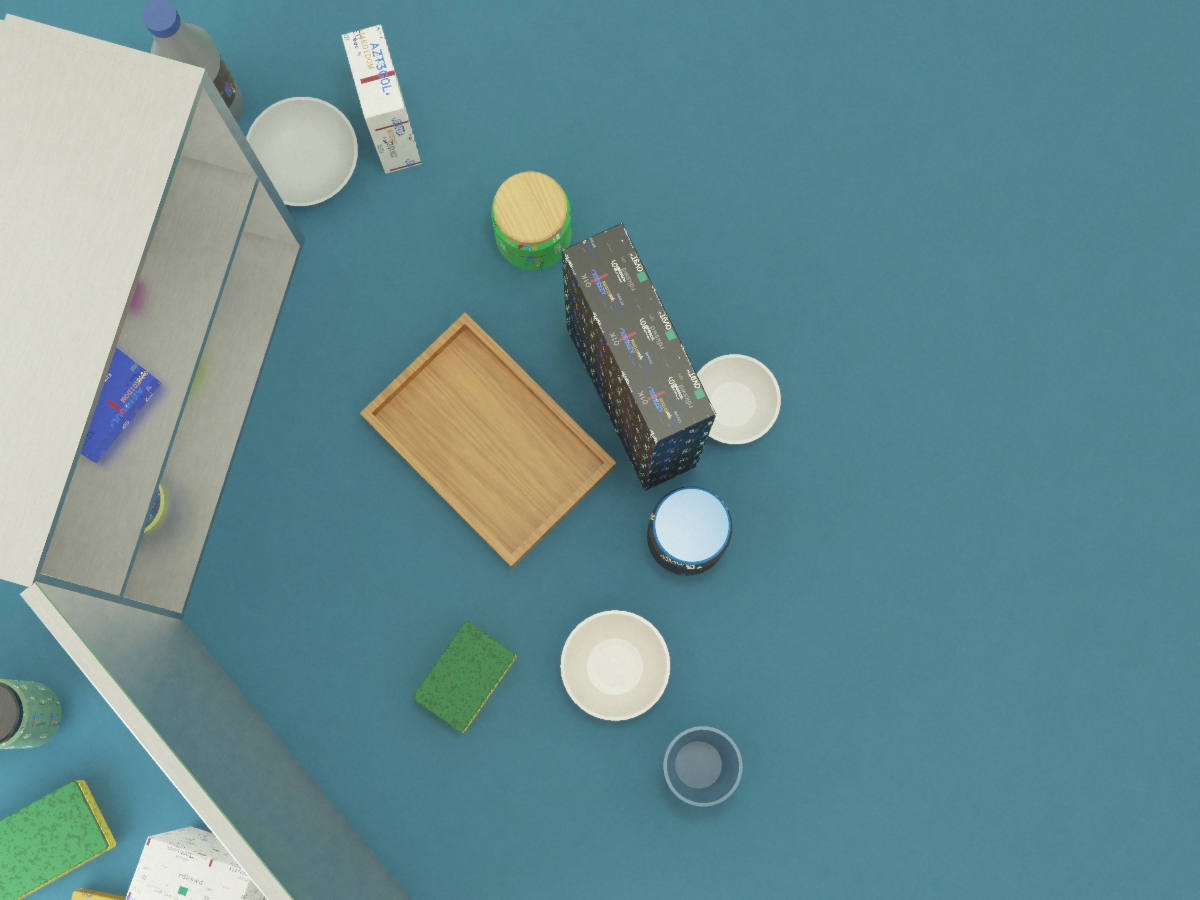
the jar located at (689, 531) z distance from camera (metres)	1.66
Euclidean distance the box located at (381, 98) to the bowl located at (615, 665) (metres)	0.57
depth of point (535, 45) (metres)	1.84
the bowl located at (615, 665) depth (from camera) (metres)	1.74
